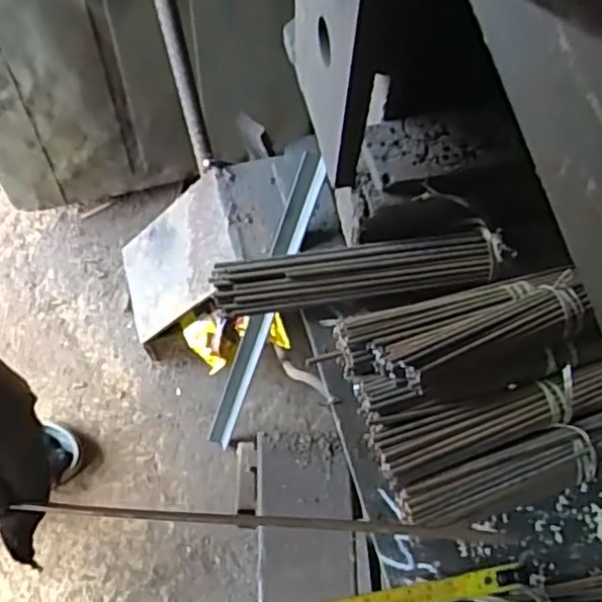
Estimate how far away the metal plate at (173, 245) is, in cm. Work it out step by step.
Edge pixels: (214, 168), (143, 344)
Actual size ≈ 25.7 cm
Size in pixels = √((214 − 143)² + (344 − 168)²) = 190 px
Focal length ≈ 690 px
Distance = focal length × actual size / size in pixels = 690 × 25.7 / 190 = 93.3 cm
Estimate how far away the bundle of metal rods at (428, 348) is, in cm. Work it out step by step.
Edge pixels: (343, 358), (589, 300)
Actual size ≈ 22.3 cm
Size in pixels = √((589 − 343)² + (358 − 300)²) = 253 px
Distance = focal length × actual size / size in pixels = 690 × 22.3 / 253 = 60.8 cm
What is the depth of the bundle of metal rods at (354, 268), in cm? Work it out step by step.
Edge pixels: (212, 292), (499, 255)
Actual size ≈ 26.9 cm
Size in pixels = √((499 − 212)² + (292 − 255)²) = 289 px
Distance = focal length × actual size / size in pixels = 690 × 26.9 / 289 = 64.2 cm
